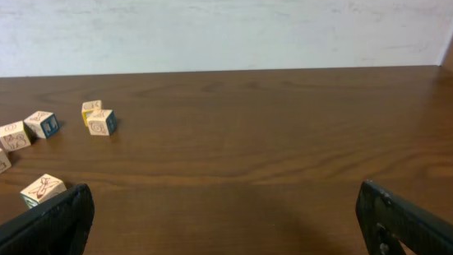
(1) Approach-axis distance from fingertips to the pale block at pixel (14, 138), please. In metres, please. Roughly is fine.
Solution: 0.24 metres forward.
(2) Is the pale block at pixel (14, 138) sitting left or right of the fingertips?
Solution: My answer: left.
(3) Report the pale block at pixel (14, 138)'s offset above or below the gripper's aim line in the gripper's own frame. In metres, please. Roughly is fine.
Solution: The up/down move of the end effector in its own frame that lines it up with the pale block at pixel (14, 138) is 0.12 metres down.
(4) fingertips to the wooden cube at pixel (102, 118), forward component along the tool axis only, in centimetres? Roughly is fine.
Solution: Around 28 centimetres to go.
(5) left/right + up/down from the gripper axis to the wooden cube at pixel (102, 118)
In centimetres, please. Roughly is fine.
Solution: To center the wooden cube at pixel (102, 118) on the tool axis, the gripper moves 17 centimetres left and 11 centimetres down.
